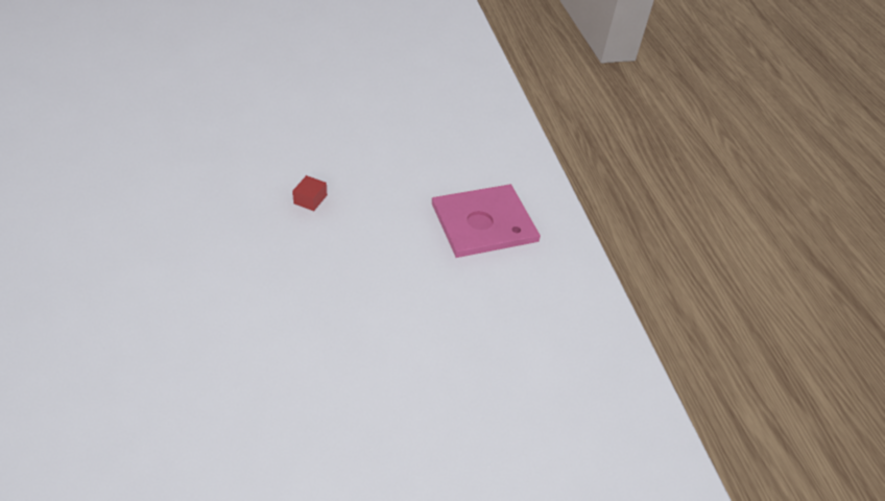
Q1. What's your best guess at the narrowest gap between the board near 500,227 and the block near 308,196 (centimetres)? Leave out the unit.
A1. 9.9

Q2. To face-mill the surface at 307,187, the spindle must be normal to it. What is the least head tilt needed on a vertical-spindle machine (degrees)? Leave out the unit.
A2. 0

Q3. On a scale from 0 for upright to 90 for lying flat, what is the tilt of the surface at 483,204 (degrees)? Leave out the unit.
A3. 90

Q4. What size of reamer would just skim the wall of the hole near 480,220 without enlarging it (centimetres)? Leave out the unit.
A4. 2.5

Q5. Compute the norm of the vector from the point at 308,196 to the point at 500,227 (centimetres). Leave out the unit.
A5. 17.7

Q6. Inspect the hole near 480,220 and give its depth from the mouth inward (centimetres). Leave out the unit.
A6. 0.5

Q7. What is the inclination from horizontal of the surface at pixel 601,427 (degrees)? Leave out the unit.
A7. 0

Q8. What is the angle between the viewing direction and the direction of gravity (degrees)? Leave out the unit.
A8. 43

